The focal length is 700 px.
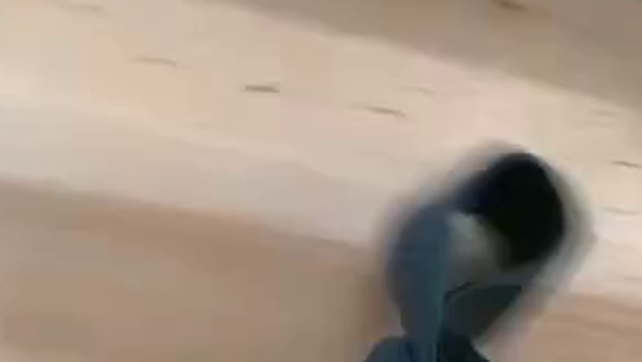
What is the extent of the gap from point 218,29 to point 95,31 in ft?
0.07

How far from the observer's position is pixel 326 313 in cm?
12.3

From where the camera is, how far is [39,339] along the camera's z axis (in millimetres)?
119

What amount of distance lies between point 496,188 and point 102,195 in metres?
0.07

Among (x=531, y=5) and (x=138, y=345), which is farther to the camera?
(x=531, y=5)

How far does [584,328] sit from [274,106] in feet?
0.23

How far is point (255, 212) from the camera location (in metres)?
0.13

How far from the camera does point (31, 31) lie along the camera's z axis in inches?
5.29

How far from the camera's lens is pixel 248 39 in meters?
0.14

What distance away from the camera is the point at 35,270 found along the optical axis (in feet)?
0.40

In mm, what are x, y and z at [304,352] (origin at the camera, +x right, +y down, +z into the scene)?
(-3, 30, 121)

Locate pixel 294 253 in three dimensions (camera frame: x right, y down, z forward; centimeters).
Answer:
(-0.5, 1.3, 12.6)

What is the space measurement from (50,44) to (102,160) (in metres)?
0.02

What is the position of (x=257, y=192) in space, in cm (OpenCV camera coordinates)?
(-1.1, 0.2, 12.9)

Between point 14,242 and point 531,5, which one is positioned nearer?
point 14,242

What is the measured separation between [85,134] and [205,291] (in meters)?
0.04

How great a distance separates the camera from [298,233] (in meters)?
0.13

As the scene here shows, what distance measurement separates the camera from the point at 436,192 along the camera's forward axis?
5.16 inches

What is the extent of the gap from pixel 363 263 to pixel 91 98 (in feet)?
0.19

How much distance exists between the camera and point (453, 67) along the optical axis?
0.14 meters
